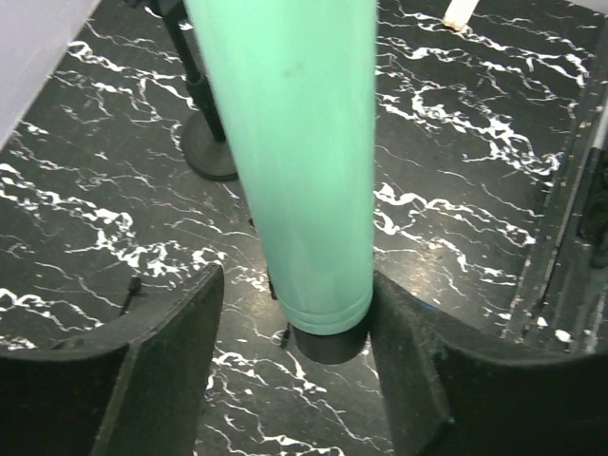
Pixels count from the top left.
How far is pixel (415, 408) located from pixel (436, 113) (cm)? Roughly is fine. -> 50 centimetres
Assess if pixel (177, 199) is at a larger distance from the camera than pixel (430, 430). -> Yes
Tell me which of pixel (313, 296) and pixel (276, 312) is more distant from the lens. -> Pixel (276, 312)
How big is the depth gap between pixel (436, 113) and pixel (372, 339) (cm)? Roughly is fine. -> 38 centimetres
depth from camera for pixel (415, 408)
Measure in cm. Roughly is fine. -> 9 centimetres
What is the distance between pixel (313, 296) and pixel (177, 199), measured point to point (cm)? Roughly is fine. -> 42 centimetres
